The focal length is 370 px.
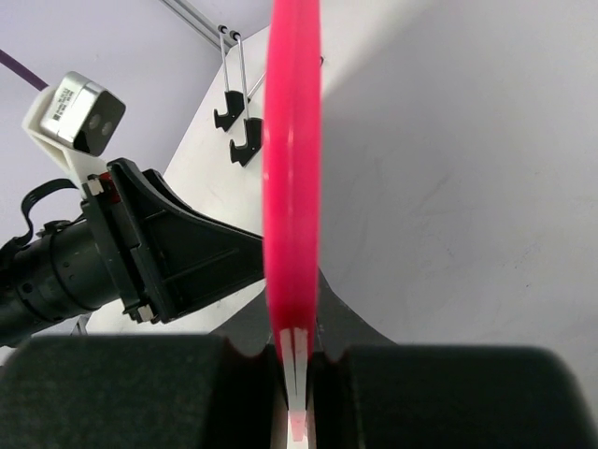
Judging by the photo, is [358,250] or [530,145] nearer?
[530,145]

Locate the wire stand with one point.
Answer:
(250, 137)

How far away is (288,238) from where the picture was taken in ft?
0.21

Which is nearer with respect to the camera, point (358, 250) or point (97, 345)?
point (97, 345)

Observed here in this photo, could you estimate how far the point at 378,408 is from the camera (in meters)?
0.03

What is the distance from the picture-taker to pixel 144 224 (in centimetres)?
21.4

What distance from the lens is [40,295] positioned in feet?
0.72

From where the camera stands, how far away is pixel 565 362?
17.3 cm

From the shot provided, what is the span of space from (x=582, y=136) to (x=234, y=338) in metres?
0.24

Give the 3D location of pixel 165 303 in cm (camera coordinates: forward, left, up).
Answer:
(21.3, 7.9, -4.3)

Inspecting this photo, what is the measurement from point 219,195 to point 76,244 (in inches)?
13.03

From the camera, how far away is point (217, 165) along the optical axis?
602mm

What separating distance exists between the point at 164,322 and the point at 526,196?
9.06 inches

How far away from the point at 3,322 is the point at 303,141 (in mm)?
250

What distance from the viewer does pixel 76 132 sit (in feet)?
0.70

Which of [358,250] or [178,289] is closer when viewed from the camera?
[178,289]

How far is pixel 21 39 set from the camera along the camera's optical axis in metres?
0.67

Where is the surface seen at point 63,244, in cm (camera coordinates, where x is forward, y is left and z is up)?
(22.2, 14.5, -0.9)
